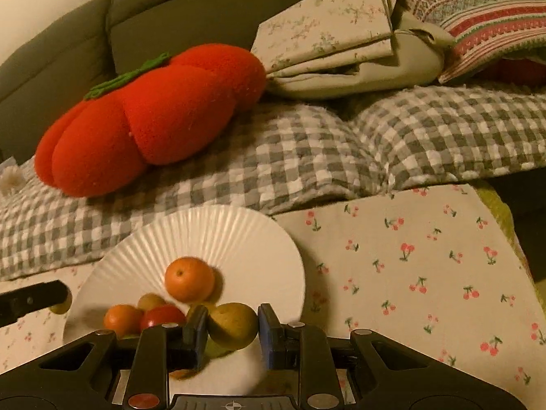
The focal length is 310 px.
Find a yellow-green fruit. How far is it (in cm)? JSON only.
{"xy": [232, 326], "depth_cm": 12.6}
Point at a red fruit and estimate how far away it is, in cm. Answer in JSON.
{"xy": [168, 313], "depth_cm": 22.8}
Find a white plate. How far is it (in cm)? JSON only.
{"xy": [257, 261], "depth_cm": 24.7}
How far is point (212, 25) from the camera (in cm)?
61.6
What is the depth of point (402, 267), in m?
0.22
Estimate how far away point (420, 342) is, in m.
0.17
